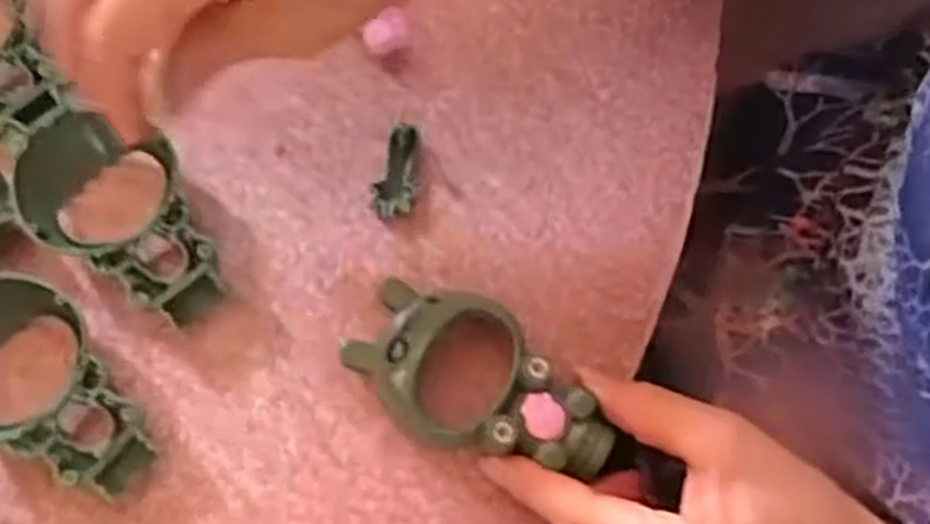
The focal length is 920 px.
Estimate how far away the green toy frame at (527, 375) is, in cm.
34.5
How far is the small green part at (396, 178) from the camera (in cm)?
37.5
